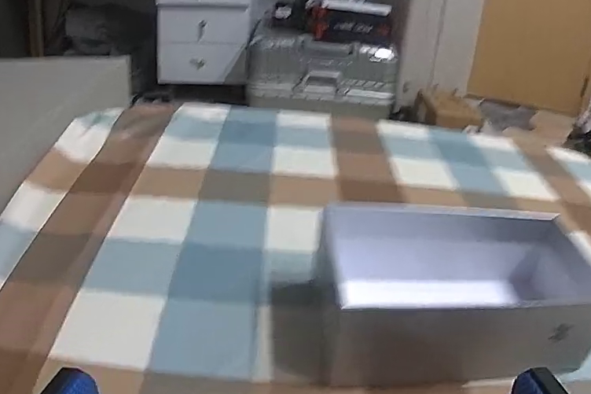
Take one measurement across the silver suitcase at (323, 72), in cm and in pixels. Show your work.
Physical size: about 46.3 cm
Endpoints: (249, 65), (395, 79)
Size in pixels = sqrt((395 - 249)^2 + (79 - 65)^2) = 147 px
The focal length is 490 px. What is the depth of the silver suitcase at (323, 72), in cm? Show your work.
Distance from the camera = focal length * physical size / size in pixels = 490 * 46.3 / 147 = 154.3 cm
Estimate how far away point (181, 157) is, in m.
0.484
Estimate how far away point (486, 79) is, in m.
2.186
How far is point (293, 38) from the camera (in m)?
1.433
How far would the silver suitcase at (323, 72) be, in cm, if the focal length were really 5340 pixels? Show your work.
Distance from the camera = focal length * physical size / size in pixels = 5340 * 46.3 / 147 = 1681.9 cm
